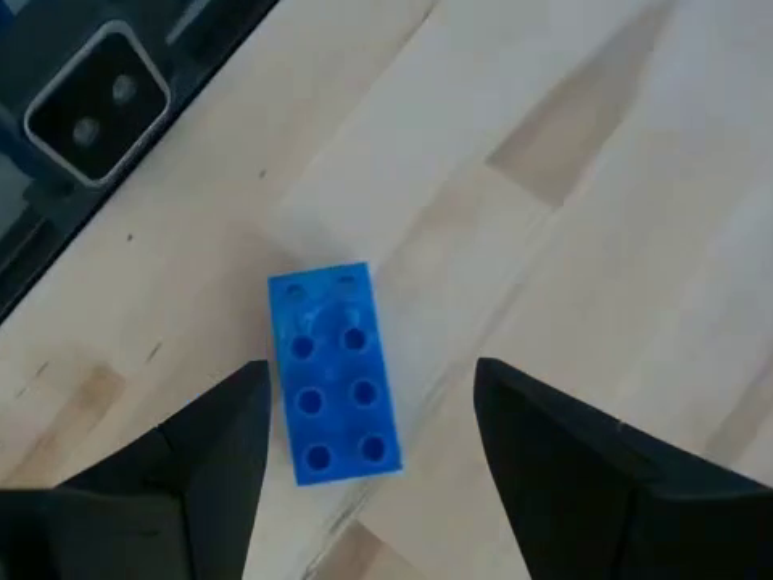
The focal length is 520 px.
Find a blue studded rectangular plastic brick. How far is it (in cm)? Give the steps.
Pixel: (338, 408)
Endpoints: (315, 271), (350, 477)
Apparent size = sqrt((350 - 315)^2 + (477 - 271)^2) = 209 px
Real size: about 6.3 cm
Distance = focal length * real size / apparent size = 520 * 6.3 / 209 = 15.7 cm
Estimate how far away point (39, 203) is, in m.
0.19
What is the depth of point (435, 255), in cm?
18.4
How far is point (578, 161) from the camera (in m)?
0.19
